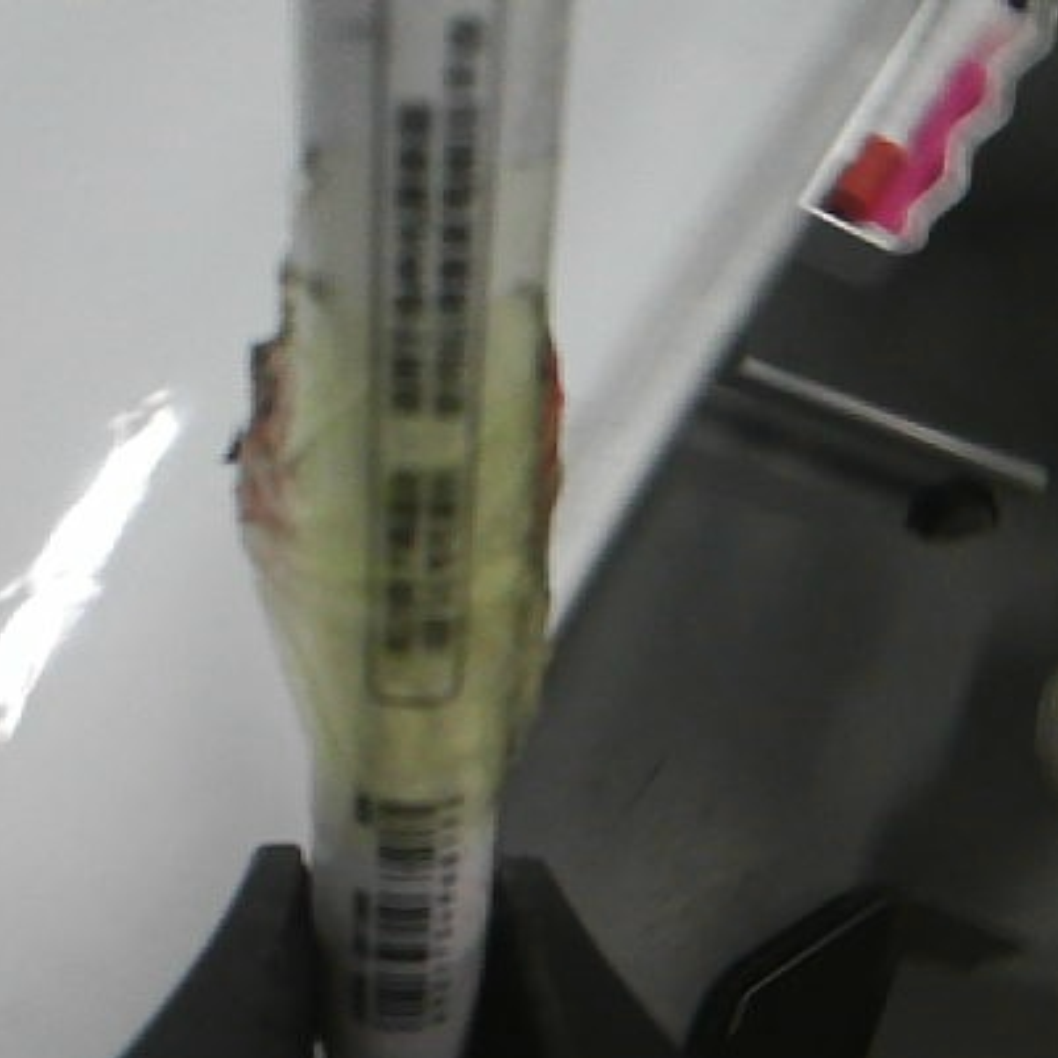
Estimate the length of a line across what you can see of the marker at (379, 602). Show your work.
Real size ~ 1.8 cm
Edges: (262, 600), (547, 607)
Size in pixels = sqrt((547 - 262)**2 + (607 - 600)**2) = 285 px
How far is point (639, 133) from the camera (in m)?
0.27
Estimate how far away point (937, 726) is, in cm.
105.0
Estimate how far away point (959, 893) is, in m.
1.00
